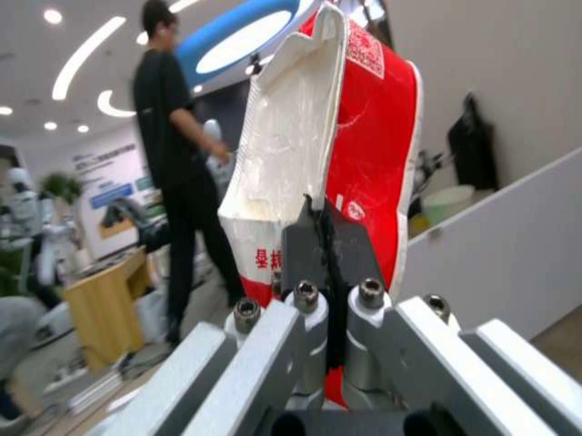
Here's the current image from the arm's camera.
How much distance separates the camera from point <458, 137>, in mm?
1681 millimeters
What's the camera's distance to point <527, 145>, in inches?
55.2 inches
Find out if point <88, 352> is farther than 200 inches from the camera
No
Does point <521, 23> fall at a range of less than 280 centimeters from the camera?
Yes
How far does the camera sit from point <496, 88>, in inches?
57.5 inches
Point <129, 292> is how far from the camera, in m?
2.165 meters
